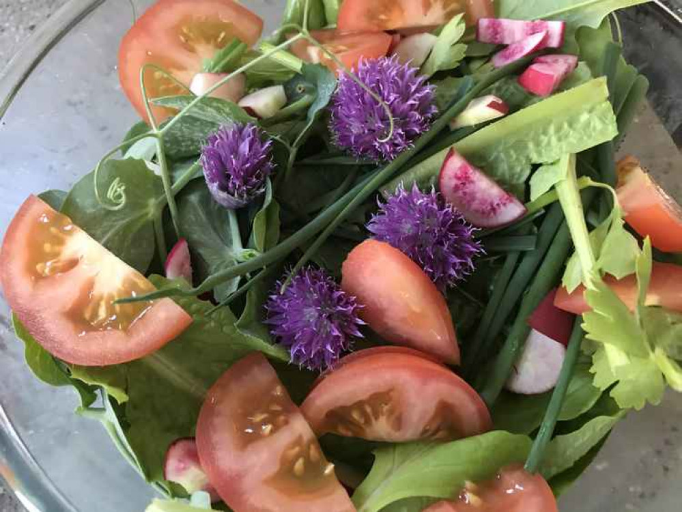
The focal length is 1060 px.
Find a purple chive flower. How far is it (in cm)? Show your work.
Position in the image: (427, 233)
Endpoints: (379, 202), (472, 267)
Apparent span = sqrt((472 - 379)^2 + (267 - 202)^2) = 113 px
True span: about 3.8 cm
Distance from the camera = focal length * true span / apparent span = 1060 * 3.8 / 113 = 35.6 cm
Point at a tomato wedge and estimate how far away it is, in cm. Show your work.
Position in the image: (395, 401)
Endpoints: (308, 395), (487, 407)
Apparent span = sqrt((487 - 308)^2 + (407 - 395)^2) = 179 px
True span: about 5.9 cm
Distance from the camera = focal length * true span / apparent span = 1060 * 5.9 / 179 = 34.9 cm
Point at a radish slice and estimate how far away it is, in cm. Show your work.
Position in the image: (477, 194)
Endpoints: (442, 166), (513, 221)
Apparent span = sqrt((513 - 442)^2 + (221 - 166)^2) = 90 px
True span: about 3.1 cm
Distance from the camera = focal length * true span / apparent span = 1060 * 3.1 / 90 = 36.5 cm
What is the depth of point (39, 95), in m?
0.43
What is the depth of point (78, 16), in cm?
44.1
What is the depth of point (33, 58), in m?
0.43
